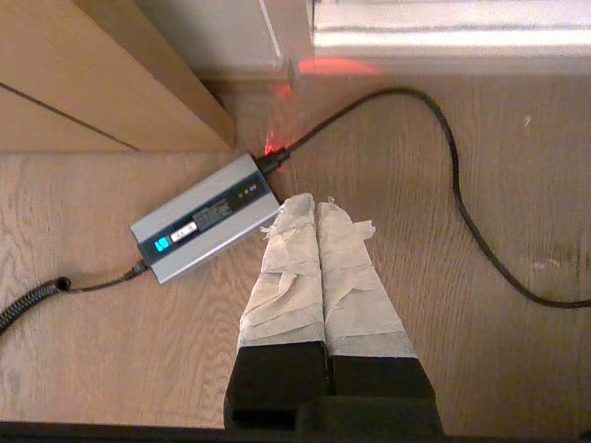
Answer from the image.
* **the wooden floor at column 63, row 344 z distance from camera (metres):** 0.66
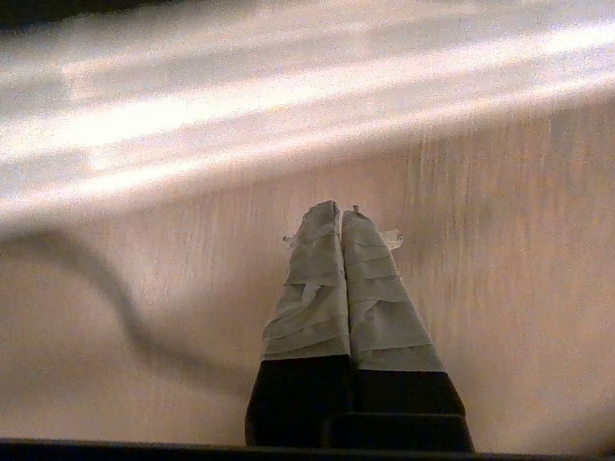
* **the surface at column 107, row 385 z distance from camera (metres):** 0.43
